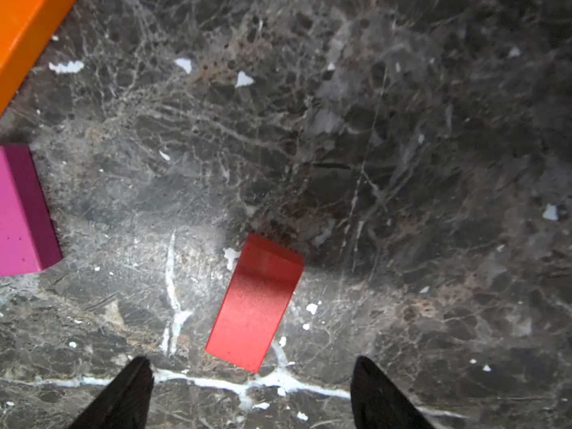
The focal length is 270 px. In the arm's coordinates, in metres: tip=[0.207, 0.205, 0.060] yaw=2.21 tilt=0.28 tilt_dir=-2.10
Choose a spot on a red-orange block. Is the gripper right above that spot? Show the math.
Red-orange block: at (270, 268)
Spot straight below the gripper: (258, 309)
Gap right in the picture ~ 0.005 m
Gap up in the picture ~ 0.020 m
Picture right, in the arm's axes = (cos(yaw), sin(yaw)) = (cos(2.21), sin(2.21)) = (-0.597, 0.803)
Picture up, in the arm's axes = (-sin(yaw), cos(yaw)) = (-0.803, -0.597)
Move = gap right * picture right + gap up * picture up = 0.005 * (-0.597, 0.803) + 0.020 * (-0.803, -0.597) = (-0.019, -0.008) m
Target = tip + move = (0.207, 0.205) + (-0.019, -0.008) = (0.188, 0.197) m
Length of the move = sqrt((-0.019)**2 + (-0.008)**2) = 0.021 m
Lined up (within 0.02 m)? 0.021 >= 0.02, so no
